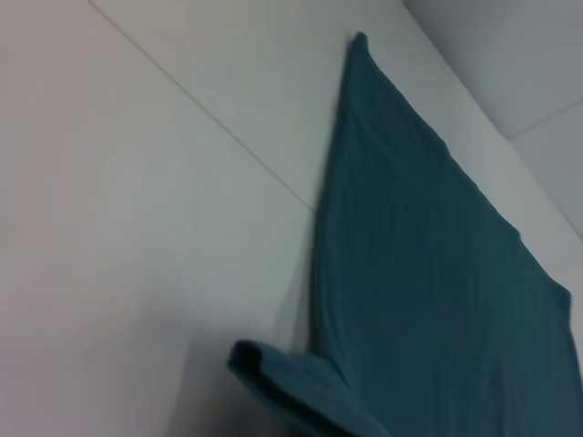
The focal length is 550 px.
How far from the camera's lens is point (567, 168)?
1019 mm

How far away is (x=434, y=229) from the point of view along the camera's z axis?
56.4 cm

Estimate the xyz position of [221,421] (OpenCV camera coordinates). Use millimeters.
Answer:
(-30, 95, 266)

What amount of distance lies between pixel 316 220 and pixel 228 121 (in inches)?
3.80

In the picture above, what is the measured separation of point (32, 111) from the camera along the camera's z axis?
25.8 cm

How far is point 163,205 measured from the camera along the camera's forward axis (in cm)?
29.7

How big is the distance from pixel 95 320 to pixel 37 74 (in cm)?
12.4

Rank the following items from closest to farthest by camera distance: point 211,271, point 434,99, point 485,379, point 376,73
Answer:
point 211,271
point 485,379
point 376,73
point 434,99

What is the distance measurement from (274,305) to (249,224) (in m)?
0.053

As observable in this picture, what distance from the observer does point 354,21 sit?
25.66 inches

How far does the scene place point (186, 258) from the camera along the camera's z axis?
29.3 centimetres

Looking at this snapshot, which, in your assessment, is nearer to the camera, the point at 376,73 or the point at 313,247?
the point at 313,247

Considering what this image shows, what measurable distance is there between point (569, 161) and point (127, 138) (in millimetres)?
928

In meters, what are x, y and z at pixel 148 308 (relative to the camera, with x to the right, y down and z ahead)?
(-0.064, 0.040, 0.261)

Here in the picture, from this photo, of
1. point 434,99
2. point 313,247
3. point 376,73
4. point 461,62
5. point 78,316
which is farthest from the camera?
point 461,62

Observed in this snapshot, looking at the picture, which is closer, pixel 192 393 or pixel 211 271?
pixel 192 393

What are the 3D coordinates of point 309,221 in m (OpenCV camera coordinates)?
(0.017, 0.000, 0.399)

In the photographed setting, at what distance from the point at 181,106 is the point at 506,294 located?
1.530ft

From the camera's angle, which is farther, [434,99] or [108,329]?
[434,99]

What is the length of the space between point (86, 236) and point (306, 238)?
171 millimetres

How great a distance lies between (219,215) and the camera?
32.8cm

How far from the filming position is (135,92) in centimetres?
31.7

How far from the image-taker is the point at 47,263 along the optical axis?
0.232 meters
